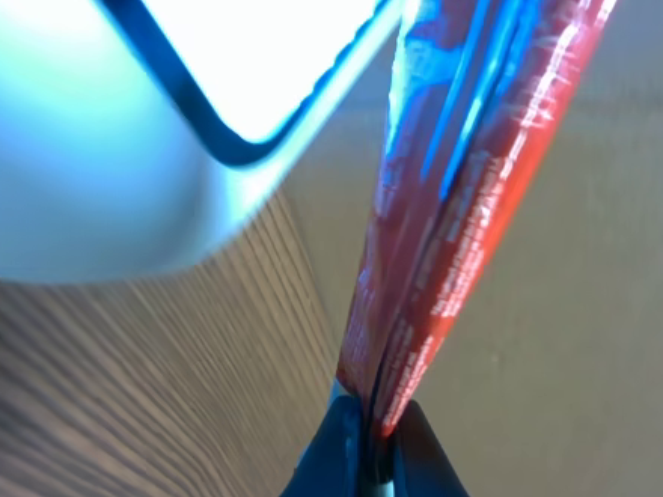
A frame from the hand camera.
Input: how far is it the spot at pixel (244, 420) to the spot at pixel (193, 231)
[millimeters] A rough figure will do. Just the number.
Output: 148
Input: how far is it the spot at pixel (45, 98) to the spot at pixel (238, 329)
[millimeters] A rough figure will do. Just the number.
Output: 153
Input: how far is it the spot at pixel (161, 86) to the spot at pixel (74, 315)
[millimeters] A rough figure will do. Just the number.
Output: 88
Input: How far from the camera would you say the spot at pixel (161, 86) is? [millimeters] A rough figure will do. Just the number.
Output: 75
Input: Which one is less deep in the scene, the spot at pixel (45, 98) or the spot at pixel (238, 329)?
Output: spot at pixel (45, 98)
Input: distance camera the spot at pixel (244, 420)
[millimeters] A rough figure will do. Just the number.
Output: 220
